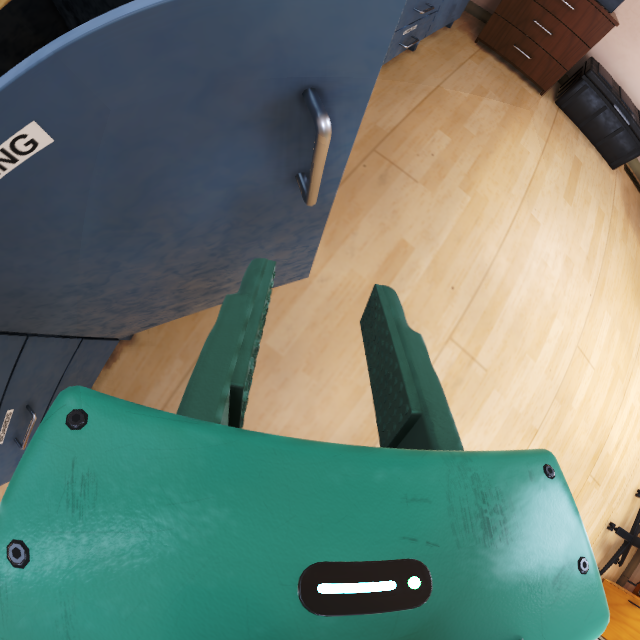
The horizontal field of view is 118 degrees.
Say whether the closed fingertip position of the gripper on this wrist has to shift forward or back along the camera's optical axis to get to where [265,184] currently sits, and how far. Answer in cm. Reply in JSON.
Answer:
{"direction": "forward", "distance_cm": 12.1}

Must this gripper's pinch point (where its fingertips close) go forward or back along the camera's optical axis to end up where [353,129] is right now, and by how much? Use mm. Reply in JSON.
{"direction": "forward", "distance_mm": 71}

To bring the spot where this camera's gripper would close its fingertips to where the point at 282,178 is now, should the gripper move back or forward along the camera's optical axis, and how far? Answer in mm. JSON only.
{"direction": "forward", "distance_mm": 120}

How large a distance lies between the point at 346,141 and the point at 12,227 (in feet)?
0.935

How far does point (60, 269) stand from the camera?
0.248 metres

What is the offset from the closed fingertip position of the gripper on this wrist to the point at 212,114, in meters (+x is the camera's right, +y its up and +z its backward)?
(-0.066, 0.108, -0.008)

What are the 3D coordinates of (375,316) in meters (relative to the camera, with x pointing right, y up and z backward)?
(0.022, 0.001, -0.122)

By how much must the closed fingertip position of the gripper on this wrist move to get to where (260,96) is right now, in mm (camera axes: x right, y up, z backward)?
(-36, 118, -7)

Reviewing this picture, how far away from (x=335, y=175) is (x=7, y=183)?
286 millimetres

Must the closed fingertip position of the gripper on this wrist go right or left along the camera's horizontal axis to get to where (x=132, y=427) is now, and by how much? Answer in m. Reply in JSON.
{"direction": "left", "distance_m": 0.030}

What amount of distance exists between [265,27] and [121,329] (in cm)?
70.6

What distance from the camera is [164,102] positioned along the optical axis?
0.127 metres

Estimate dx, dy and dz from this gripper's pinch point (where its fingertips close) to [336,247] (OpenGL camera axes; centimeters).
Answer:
(4.9, 20.0, -76.9)

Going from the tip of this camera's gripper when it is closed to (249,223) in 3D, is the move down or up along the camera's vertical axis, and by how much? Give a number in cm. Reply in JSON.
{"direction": "up", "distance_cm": 9.4}

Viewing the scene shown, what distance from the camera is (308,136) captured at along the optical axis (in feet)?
0.691

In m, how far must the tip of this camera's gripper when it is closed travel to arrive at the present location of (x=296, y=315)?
0.743

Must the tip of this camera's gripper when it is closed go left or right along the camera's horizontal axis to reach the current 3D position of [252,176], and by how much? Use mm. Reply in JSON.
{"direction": "left", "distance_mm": 59}

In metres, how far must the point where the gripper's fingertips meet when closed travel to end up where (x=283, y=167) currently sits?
0.156

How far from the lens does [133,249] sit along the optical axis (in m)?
0.289

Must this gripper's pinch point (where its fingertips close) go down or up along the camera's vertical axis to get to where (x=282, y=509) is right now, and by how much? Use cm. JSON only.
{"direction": "down", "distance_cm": 4.5}
